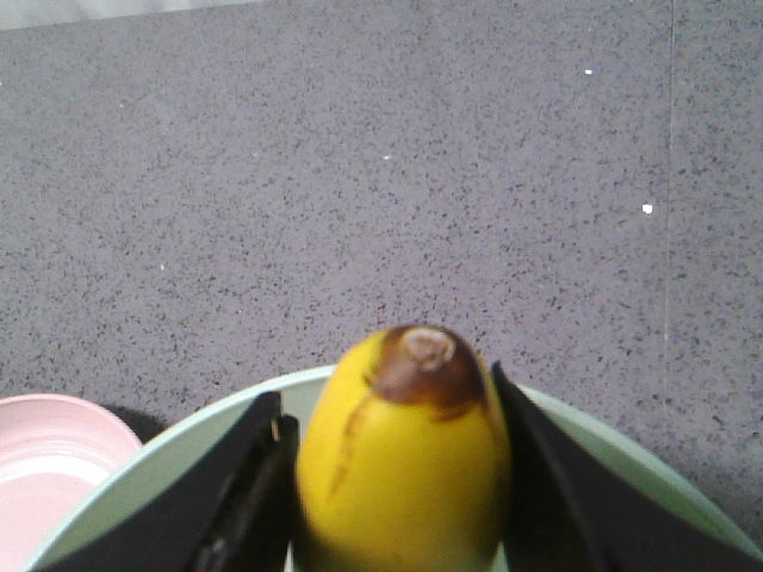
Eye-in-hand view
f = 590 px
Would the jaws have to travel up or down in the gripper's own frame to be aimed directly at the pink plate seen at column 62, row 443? down
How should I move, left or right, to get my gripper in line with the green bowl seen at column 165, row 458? left
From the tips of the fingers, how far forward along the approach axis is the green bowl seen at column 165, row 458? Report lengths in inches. 1.5
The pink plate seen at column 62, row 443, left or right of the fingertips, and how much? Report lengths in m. 0.151 left
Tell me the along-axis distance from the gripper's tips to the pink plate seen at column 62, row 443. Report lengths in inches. 5.2
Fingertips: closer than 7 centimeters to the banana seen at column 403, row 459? Yep.
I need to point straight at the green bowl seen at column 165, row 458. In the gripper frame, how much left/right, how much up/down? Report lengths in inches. 2.5 left; 1.4 down
